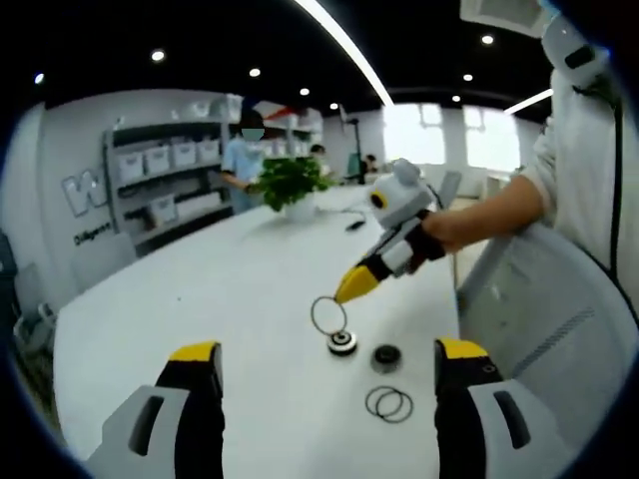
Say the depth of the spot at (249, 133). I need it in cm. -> 154 centimeters
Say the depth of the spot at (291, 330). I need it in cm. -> 33 centimeters
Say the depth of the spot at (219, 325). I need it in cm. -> 34 centimeters
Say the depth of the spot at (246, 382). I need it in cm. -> 23 centimeters
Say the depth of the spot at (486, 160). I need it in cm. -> 372 centimeters
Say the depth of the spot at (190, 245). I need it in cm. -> 82 centimeters
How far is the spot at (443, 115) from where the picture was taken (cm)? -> 384 centimeters
